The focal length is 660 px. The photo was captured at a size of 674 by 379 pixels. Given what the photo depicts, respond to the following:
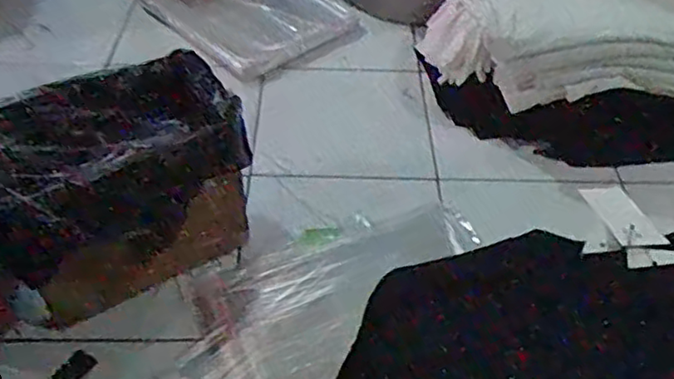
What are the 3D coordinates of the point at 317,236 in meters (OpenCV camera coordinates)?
(-0.028, 0.066, 0.930)

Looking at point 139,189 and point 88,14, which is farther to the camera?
point 88,14

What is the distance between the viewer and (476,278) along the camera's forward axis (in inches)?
21.15

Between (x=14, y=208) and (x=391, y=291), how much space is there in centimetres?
47.6

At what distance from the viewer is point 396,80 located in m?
1.218

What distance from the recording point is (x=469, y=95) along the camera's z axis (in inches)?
42.62

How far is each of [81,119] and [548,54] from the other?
2.152ft

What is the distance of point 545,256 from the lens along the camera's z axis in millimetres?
527

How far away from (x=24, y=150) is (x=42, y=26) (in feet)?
1.852

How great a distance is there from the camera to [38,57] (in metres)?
1.229

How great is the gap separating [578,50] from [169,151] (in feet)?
1.961

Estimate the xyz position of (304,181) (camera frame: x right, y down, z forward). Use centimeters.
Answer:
(-5.0, -1.2, 102.7)

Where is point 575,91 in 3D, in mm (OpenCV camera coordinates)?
(361, -149, 992)

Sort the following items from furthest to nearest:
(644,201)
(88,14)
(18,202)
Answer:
1. (88,14)
2. (644,201)
3. (18,202)

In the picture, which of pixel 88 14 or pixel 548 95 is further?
pixel 88 14

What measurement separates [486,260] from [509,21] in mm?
551

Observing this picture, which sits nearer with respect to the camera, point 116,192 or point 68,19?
point 116,192

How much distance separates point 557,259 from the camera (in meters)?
0.526

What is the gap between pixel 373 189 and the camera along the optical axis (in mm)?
1026

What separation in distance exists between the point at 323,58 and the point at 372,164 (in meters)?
0.273

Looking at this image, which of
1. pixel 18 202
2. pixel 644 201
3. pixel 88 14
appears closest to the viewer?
pixel 18 202

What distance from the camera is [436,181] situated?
1032 millimetres

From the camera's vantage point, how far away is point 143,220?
2.721 feet
